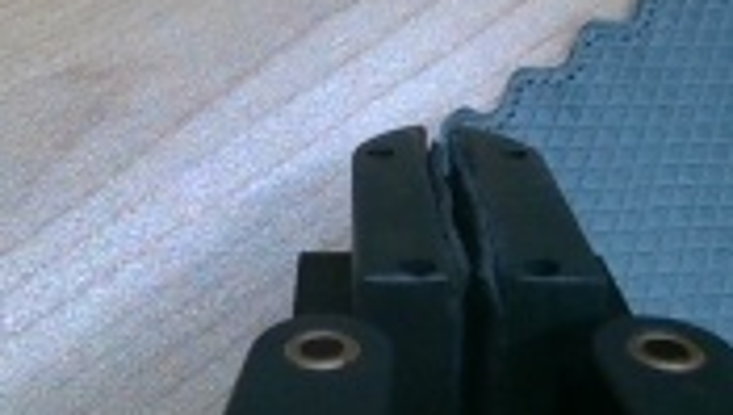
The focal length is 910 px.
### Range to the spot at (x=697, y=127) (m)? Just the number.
0.113

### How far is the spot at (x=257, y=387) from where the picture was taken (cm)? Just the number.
6.7

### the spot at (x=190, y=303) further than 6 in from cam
no

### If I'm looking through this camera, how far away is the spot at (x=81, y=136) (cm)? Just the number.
11.3

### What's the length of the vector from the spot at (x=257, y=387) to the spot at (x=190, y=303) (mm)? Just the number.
43

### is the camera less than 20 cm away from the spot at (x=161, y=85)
yes

